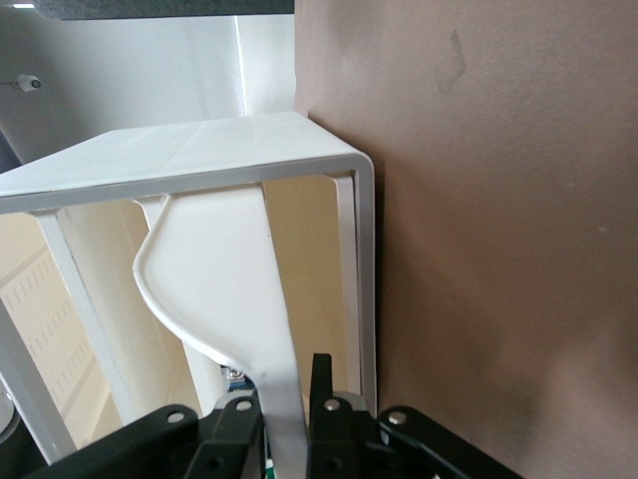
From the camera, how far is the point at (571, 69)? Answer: 4in
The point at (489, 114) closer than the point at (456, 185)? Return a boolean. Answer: true
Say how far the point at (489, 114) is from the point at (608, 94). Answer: 2in
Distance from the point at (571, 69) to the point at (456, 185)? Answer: 3in
